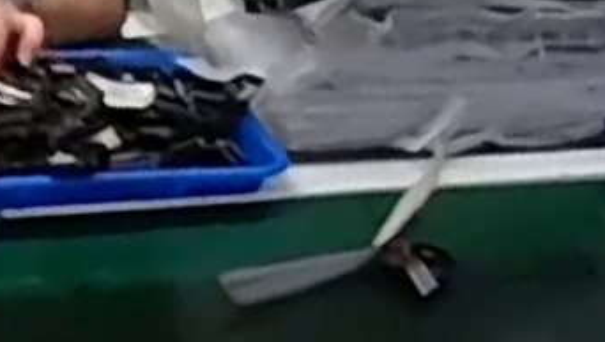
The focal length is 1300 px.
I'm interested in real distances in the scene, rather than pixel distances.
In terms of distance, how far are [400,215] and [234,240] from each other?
0.354 ft

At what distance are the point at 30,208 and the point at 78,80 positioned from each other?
0.140 m

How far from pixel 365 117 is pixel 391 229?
85 mm

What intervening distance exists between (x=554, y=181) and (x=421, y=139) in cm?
9.4

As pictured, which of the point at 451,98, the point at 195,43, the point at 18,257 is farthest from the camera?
the point at 195,43

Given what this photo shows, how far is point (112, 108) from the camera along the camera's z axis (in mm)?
832

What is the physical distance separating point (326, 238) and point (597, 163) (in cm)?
18.3

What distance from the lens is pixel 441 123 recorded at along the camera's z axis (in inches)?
34.80

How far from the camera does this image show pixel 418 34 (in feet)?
2.863

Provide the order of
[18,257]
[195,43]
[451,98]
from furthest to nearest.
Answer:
[195,43]
[451,98]
[18,257]

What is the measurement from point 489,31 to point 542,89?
0.061m

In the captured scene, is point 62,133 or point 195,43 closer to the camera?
point 62,133

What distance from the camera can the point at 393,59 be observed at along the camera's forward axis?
2.876 ft

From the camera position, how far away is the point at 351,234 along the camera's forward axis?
842 mm

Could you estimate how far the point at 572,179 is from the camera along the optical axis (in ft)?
2.791

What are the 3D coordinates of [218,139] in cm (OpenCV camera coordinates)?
(-5.3, -2.0, 82.8)

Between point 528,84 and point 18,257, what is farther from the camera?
point 528,84

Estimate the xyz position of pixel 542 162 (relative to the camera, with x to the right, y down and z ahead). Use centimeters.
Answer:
(15.4, -0.6, 84.0)

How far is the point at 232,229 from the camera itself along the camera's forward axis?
82.1cm

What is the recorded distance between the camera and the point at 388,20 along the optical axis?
86.9 centimetres

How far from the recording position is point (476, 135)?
0.892 meters

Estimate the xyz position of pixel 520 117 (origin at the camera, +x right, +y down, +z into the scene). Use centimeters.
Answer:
(14.9, -3.6, 88.9)
